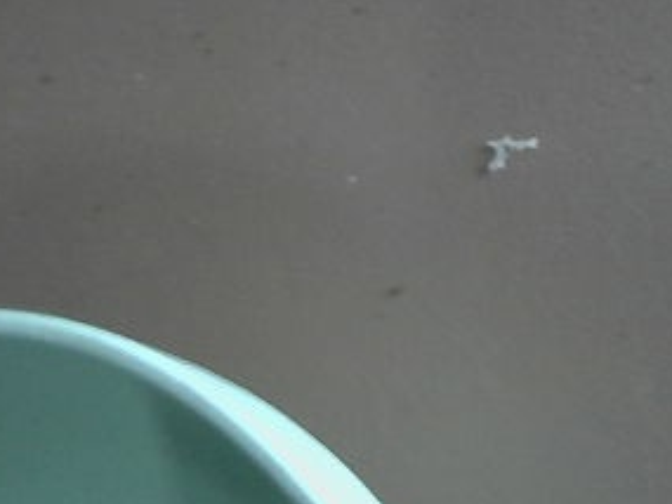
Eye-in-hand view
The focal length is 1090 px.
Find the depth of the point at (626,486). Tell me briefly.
Seen from the camera, the point at (626,486) lies at a depth of 17.6 cm.
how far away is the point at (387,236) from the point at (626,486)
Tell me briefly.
The distance separating the point at (626,486) and the point at (387,236) is roughly 5.6 cm.
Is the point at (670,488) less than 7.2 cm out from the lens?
nope
